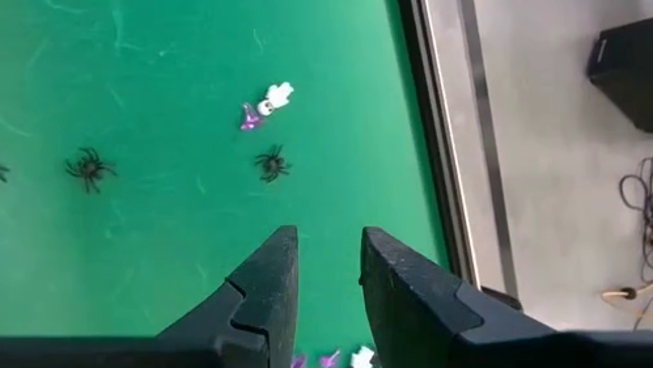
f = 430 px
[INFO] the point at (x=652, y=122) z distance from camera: 2.178 m
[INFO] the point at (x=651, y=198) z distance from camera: 2.356 m
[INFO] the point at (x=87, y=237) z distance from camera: 0.297 m
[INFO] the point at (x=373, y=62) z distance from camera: 0.421 m
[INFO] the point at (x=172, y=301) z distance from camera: 0.330 m
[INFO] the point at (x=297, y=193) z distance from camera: 0.383 m
